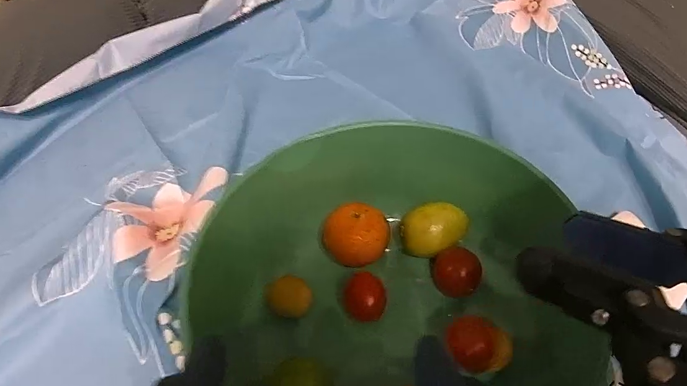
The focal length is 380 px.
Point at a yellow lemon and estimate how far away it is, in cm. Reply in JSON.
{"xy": [434, 230], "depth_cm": 22.9}
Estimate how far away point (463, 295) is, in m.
0.218
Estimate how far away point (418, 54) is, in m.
0.424
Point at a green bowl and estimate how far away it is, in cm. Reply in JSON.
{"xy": [522, 175], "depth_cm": 19.4}
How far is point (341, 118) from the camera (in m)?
0.344
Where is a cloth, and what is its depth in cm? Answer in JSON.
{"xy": [13, 305], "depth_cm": 21.9}
